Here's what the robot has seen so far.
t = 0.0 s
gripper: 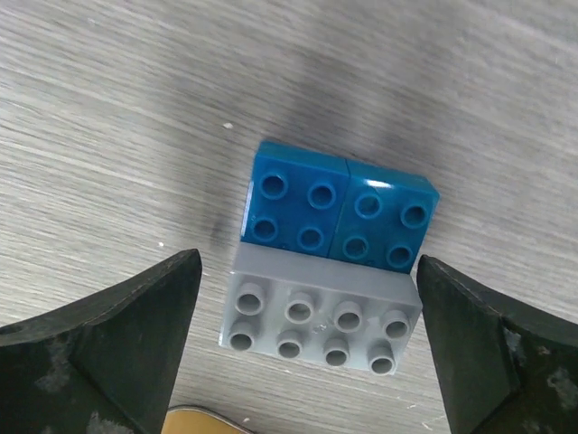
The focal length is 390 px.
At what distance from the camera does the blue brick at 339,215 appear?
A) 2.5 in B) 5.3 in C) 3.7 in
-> B)
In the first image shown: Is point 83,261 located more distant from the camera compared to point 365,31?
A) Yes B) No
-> A)
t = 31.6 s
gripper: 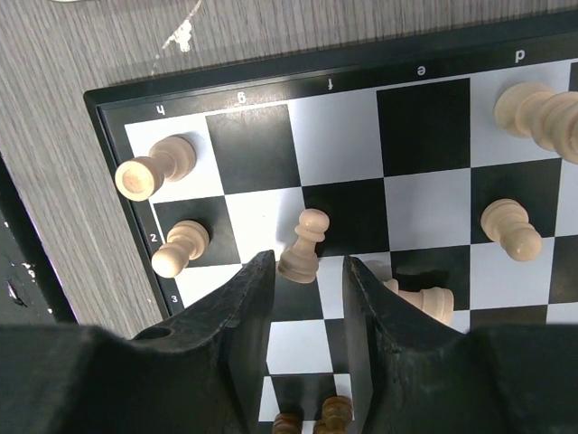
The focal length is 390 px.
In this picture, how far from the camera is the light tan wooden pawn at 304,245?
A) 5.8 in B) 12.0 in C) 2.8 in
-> A)
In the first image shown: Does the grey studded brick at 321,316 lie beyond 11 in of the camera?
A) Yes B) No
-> B)
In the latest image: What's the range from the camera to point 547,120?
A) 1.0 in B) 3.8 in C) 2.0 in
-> B)
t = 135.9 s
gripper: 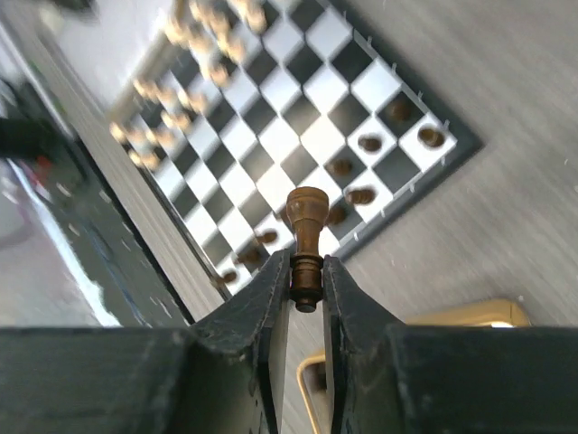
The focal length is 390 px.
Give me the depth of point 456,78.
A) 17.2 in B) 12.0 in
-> B)
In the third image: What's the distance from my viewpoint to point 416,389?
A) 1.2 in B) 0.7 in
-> A)
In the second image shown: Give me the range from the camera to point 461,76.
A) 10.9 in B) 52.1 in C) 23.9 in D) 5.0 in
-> D)
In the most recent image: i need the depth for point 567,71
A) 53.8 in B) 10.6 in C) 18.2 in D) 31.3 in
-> B)
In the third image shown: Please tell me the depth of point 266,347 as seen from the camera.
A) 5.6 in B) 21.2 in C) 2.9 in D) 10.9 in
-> C)
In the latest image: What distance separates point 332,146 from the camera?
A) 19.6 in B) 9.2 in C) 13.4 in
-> C)
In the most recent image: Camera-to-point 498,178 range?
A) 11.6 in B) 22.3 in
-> A)
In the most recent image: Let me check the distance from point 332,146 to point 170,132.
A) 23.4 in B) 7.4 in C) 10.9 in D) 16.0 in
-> B)
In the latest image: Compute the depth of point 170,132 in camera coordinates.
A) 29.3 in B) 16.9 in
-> B)
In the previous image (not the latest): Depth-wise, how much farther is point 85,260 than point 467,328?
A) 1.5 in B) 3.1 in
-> A)
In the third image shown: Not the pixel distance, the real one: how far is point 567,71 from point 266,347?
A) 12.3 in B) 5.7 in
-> A)
